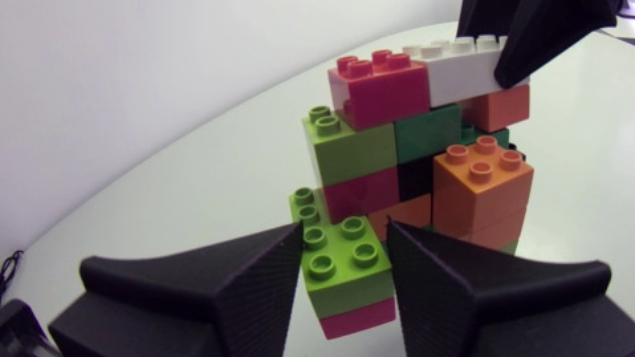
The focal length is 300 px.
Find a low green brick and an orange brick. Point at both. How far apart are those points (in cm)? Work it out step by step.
Low green brick: pixel (353, 153), depth ≈ 10.9 cm
Orange brick: pixel (495, 110), depth ≈ 12.6 cm
Gap in the image plane ≈ 6.9 cm
Depth gap = 12.6 - 10.9 = 1.7 cm
Straight-line distance = sqrt(gap in the image plane^2 + depth gap^2) = sqrt(6.9^2 + 1.7^2) = 7.1 cm
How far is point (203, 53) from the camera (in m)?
0.576
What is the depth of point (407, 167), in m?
0.117
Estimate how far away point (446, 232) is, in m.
0.120
